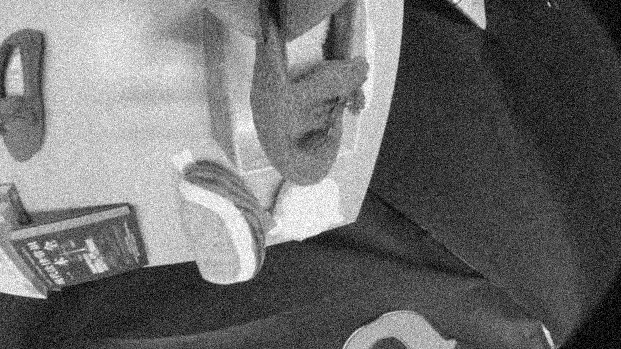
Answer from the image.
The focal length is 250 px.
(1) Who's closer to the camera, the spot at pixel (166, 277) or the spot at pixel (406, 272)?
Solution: The spot at pixel (166, 277).
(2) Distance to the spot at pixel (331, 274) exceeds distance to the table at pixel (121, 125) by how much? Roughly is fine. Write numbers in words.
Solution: Forty-two centimetres.
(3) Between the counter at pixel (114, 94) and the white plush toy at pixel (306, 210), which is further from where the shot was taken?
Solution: The white plush toy.
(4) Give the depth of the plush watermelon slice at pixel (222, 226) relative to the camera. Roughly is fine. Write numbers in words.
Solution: Thirty-nine centimetres.
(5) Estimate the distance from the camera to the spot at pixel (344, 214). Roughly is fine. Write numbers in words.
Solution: Eighty-three centimetres.
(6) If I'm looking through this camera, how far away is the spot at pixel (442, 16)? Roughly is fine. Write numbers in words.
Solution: Eighty-nine centimetres.
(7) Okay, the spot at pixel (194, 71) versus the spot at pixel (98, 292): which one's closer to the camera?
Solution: The spot at pixel (194, 71).
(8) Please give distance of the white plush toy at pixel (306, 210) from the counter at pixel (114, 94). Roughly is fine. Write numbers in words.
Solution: Forty-five centimetres.
